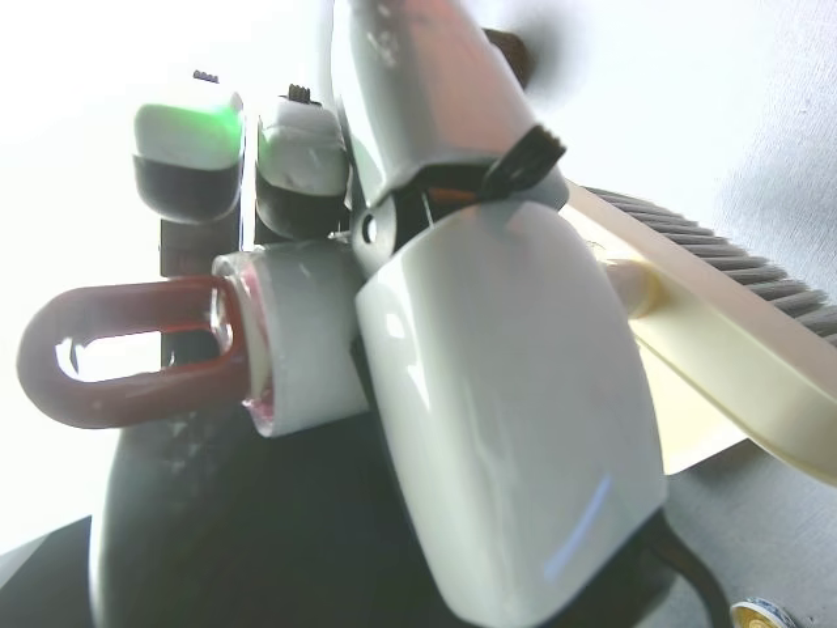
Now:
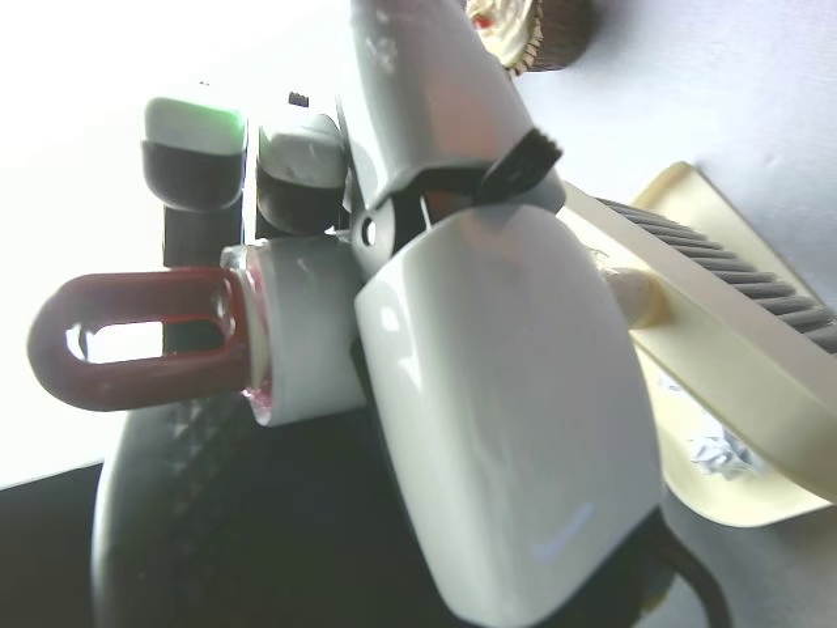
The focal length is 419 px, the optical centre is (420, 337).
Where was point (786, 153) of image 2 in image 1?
[707, 189]
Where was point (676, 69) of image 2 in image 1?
[616, 115]
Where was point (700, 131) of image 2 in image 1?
[639, 168]
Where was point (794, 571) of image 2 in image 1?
[747, 517]
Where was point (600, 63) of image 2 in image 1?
[553, 105]
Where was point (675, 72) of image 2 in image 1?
[615, 118]
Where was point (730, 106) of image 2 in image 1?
[661, 149]
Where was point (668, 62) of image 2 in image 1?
[609, 108]
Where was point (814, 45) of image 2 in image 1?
[720, 103]
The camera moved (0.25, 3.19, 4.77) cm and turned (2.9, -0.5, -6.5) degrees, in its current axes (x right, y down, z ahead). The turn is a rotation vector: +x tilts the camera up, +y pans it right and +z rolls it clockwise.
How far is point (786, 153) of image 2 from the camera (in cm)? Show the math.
Same point in image 1: (707, 189)
Lens distortion: too large to triangulate
Depth by eye ≈ 18.0 cm
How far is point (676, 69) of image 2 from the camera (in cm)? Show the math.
Same point in image 1: (616, 115)
Lens distortion: too large to triangulate
Depth by eye ≈ 21.3 cm
